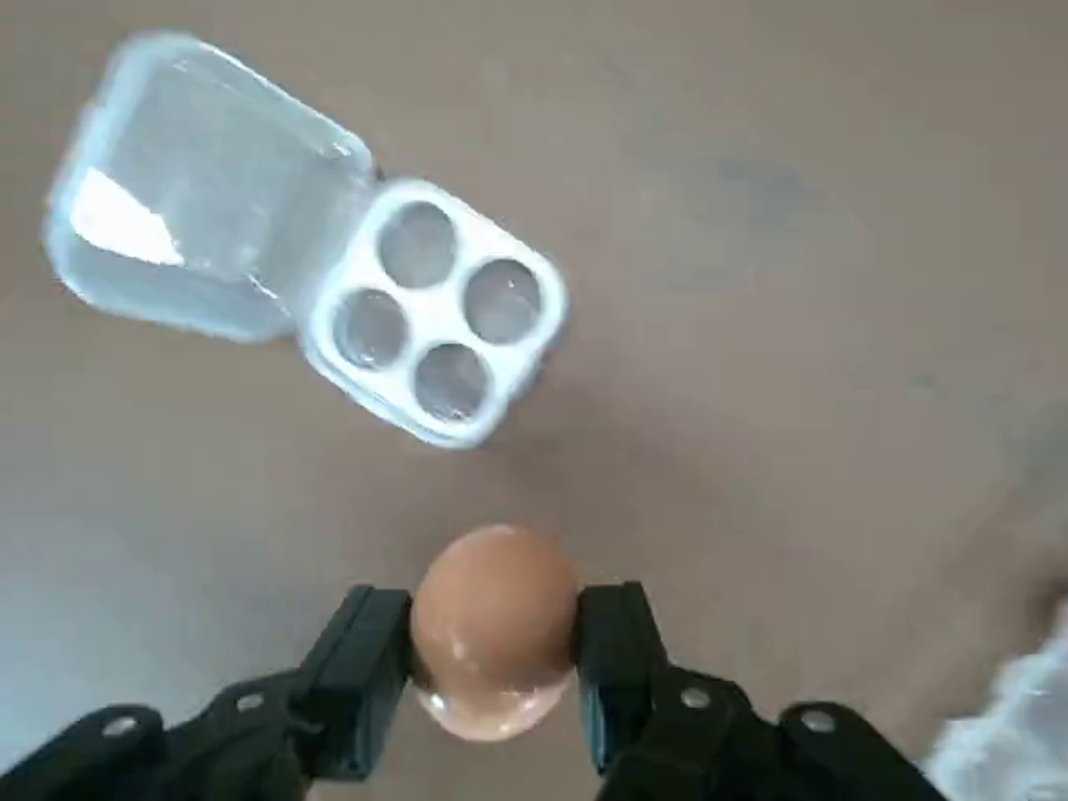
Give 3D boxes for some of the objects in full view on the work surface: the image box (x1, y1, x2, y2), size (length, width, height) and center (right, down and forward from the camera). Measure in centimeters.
- white translucent plastic object: [43, 33, 567, 447]; [16.7, 10.3, 11.9]; [-7.6, -5.0, 27.4] cm
- clear plastic egg carton: [300, 179, 567, 447]; [10.4, 10.3, 3.7]; [-4.6, -4.0, 31.6] cm

